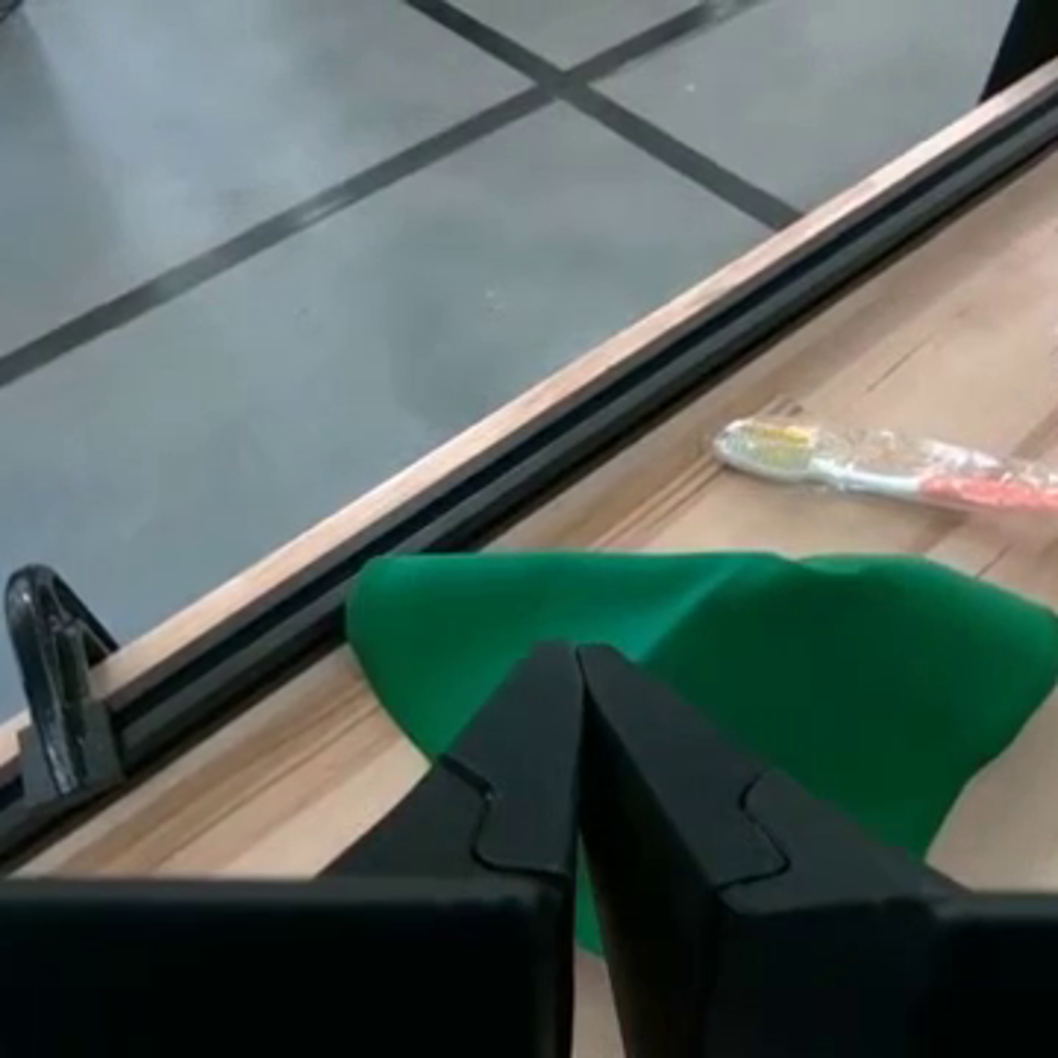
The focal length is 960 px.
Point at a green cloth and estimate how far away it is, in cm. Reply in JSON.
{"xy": [777, 677], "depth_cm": 23.6}
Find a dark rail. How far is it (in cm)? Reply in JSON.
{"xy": [515, 462], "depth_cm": 32.6}
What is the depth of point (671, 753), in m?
0.076
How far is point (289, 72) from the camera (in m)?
2.234
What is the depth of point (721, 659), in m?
0.234
